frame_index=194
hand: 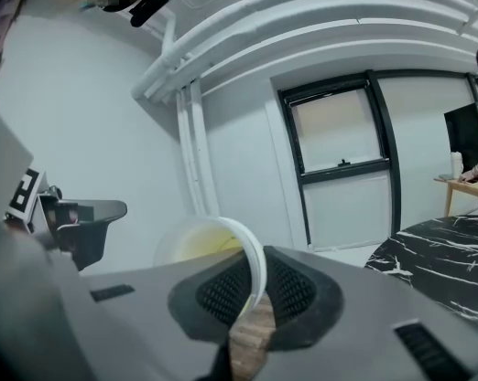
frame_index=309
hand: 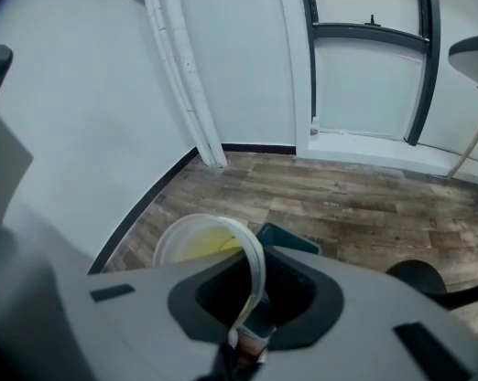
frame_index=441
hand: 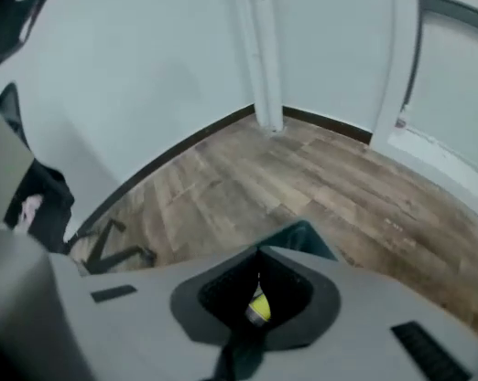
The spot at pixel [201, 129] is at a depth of 105 cm.
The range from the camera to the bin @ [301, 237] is 22 cm.
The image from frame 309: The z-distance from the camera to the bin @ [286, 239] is 36 cm.
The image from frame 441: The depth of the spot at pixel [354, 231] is 38 cm.
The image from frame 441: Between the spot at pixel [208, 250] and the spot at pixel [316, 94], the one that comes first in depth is the spot at pixel [208, 250].
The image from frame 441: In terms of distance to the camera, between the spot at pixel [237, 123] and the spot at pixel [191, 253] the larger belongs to the spot at pixel [237, 123].
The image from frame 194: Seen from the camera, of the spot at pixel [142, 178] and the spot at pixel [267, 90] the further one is the spot at pixel [142, 178].
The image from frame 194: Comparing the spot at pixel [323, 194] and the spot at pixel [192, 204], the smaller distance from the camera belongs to the spot at pixel [323, 194].
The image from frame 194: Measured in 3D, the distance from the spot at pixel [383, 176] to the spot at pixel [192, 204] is 199 cm.
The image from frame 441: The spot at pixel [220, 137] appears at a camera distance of 105 cm.
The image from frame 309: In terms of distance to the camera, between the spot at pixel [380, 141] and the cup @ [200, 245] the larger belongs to the spot at pixel [380, 141].
